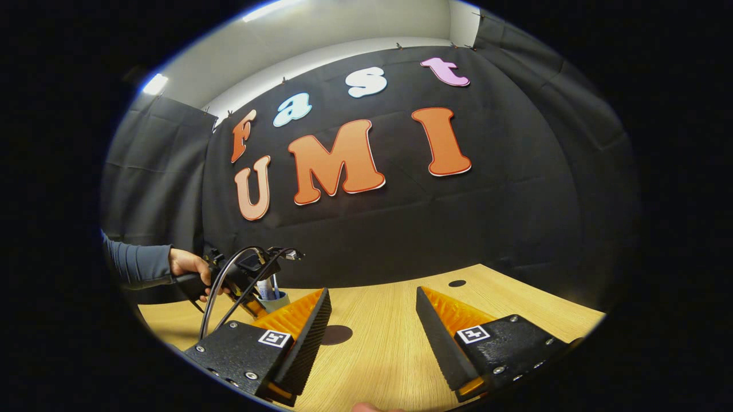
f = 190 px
distance from the surface at [501, 147] to the surface at [342, 278] in metres? Tell me briefly.
0.794 m or so.
Which has more distance from the camera: the surface at [501, 147] or the surface at [395, 109]? Tell me briefly.
The surface at [395, 109], it's more distant.
From the camera's point of view, is the surface at [453, 234] or the surface at [320, 120] farther away? Tell me briefly.
The surface at [320, 120] is the farther one.
For this image, determine the depth of the surface at [444, 244]. I need it in metres. Tell me briefly.
0.552 m or so.
Camera distance of the surface at [478, 277] in metres? Tell me briefly.
The camera is 0.425 m from the surface at [478, 277].
Say whether the surface at [342, 278] is located less than 0.3 m from the camera that shot this.
no
